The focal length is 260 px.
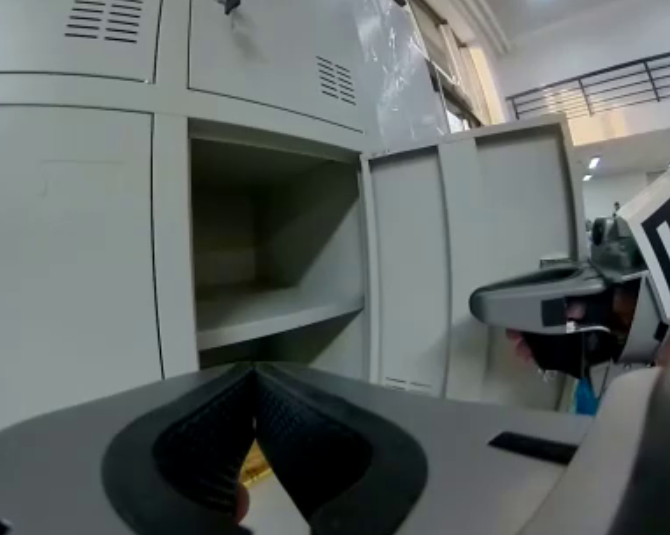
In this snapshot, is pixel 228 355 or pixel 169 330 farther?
pixel 228 355

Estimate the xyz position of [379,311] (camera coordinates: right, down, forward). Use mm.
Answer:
(62, 60, 379)

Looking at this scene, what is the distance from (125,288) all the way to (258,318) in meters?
0.184

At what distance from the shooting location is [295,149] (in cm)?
28.4

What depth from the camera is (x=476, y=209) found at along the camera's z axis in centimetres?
30.0

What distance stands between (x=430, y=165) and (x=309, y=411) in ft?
1.048

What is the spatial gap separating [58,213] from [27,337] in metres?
0.092

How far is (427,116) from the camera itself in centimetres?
63.5

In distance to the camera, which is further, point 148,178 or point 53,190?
point 148,178

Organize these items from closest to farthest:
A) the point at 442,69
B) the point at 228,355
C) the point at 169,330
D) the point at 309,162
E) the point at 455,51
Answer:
the point at 169,330 < the point at 309,162 < the point at 228,355 < the point at 442,69 < the point at 455,51

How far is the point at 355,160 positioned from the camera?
0.357 m

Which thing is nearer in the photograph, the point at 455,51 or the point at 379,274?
the point at 379,274

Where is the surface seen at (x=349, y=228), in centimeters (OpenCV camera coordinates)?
(2.6, -6.3, 44.4)

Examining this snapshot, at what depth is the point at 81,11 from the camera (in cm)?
9.0

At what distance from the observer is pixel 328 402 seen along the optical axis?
81 mm

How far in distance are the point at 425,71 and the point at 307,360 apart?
2.757 feet

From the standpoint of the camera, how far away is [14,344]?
3.60 inches

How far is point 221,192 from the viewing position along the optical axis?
57.9 centimetres

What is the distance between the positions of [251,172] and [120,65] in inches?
12.70

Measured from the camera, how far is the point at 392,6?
590 millimetres

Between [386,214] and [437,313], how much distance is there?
0.460 ft

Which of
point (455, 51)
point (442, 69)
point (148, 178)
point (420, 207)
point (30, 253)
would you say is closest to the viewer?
point (30, 253)

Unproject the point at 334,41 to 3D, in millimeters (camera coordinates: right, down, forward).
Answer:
(21, -323, 313)
